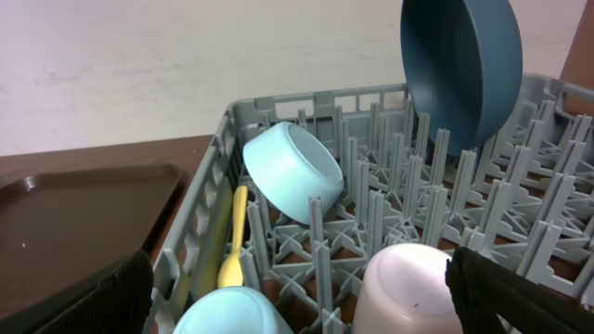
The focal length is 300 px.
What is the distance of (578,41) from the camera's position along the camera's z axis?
22.10 inches

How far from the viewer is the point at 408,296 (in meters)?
0.15

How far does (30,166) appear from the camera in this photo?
571mm

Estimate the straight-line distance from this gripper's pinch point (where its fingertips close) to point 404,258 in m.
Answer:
0.10

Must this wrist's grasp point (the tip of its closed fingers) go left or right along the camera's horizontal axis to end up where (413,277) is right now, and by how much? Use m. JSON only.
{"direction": "right", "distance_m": 0.064}

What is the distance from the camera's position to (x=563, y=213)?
1.047 feet

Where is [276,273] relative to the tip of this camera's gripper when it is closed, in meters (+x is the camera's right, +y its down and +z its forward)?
(-0.017, 0.068, 0.191)

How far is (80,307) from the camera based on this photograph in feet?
0.21

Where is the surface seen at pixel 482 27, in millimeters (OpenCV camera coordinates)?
(145, -107, 231)

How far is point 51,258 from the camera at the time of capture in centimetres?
34.8

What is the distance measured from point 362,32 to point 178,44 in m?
0.33

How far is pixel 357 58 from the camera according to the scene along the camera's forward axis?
0.56 m

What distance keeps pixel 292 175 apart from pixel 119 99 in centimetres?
47.2

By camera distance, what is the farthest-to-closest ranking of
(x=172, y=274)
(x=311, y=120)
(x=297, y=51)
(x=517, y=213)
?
(x=297, y=51) → (x=311, y=120) → (x=517, y=213) → (x=172, y=274)

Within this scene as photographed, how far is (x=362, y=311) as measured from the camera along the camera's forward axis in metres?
0.17

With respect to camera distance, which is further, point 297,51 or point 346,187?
point 297,51

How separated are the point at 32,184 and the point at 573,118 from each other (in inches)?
32.79

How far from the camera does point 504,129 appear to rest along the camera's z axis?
446mm

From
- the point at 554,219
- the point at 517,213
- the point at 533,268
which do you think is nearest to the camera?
the point at 533,268

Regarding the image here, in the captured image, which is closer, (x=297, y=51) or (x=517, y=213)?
(x=517, y=213)

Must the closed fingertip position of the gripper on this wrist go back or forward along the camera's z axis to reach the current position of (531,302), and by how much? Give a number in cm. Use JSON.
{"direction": "back", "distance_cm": 3.2}

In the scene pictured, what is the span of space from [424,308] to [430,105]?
327mm

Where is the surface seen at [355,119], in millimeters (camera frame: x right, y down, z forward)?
(99, -75, 491)

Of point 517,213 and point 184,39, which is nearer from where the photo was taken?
point 517,213

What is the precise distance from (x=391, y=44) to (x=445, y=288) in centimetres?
50.1

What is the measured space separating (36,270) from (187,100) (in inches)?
14.20

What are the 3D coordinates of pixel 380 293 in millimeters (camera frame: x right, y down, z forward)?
(44, 66, 155)
